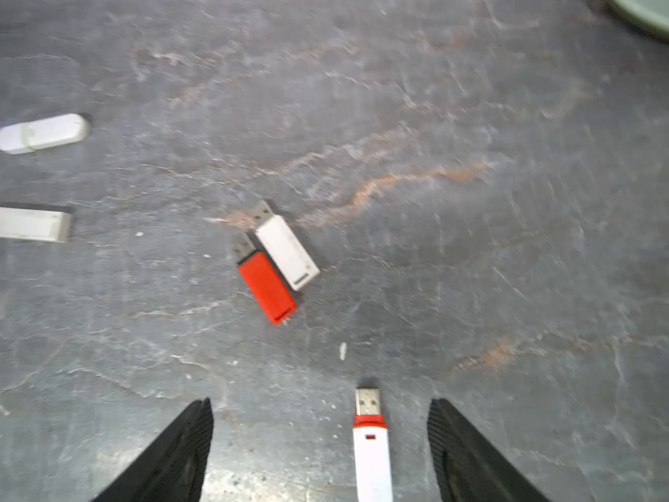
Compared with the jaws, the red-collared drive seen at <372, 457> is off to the right.
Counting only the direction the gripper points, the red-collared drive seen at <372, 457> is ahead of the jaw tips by 2.5 cm.
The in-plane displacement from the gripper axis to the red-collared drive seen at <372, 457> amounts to 2.5 cm right and 6.7 cm down.
